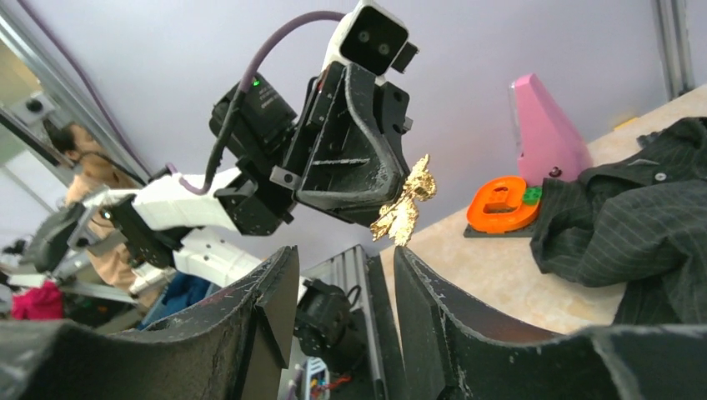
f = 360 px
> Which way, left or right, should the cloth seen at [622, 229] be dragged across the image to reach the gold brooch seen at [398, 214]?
left
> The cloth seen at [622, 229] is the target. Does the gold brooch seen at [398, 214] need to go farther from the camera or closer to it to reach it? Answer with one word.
farther
